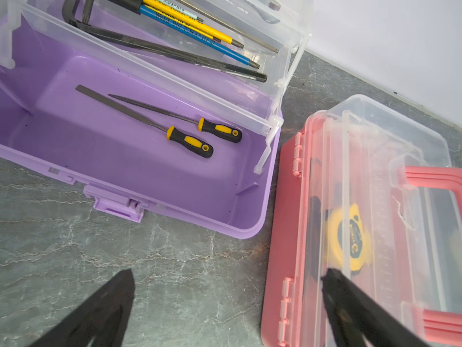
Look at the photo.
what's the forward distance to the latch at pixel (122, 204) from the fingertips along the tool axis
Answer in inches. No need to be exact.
3

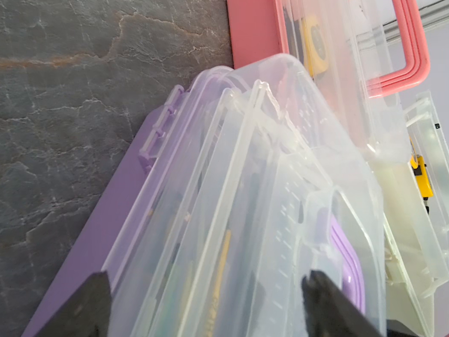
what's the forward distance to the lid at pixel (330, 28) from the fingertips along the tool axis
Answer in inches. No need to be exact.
8

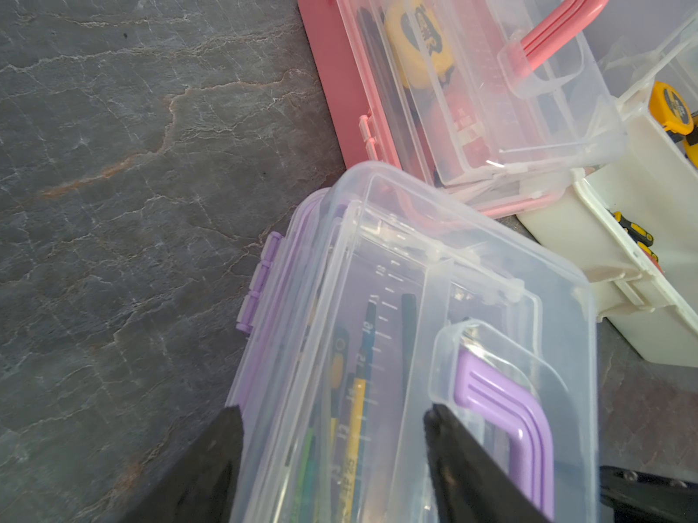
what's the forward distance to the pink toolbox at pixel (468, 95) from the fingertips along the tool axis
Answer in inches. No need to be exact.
5

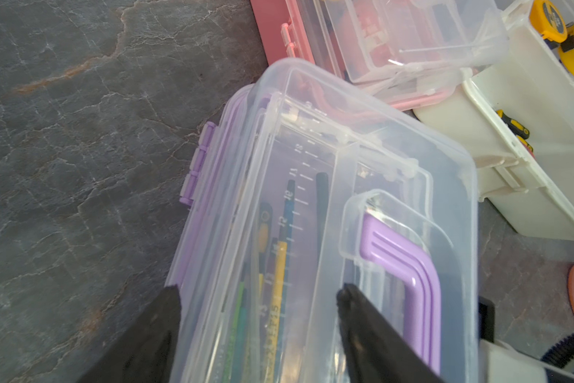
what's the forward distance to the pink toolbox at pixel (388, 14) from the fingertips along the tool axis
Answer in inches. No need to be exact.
5

